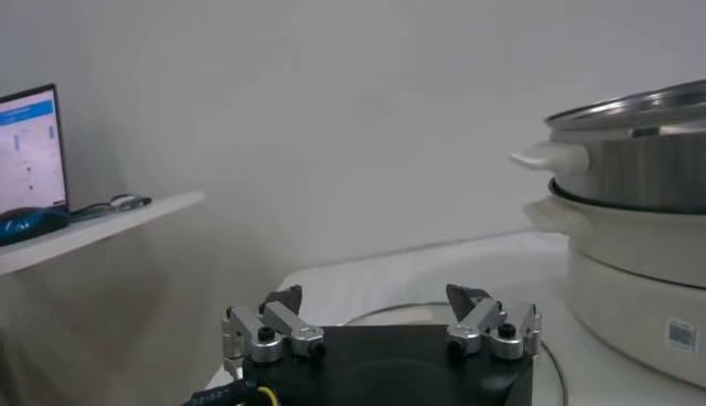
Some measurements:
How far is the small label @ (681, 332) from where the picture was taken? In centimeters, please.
27.0cm

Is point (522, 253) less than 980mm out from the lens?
yes

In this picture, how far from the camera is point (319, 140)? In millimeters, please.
703mm

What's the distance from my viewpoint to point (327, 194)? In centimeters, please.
72.4cm

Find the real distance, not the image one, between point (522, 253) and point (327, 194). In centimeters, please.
36.9cm

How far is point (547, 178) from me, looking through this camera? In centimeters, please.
65.7cm

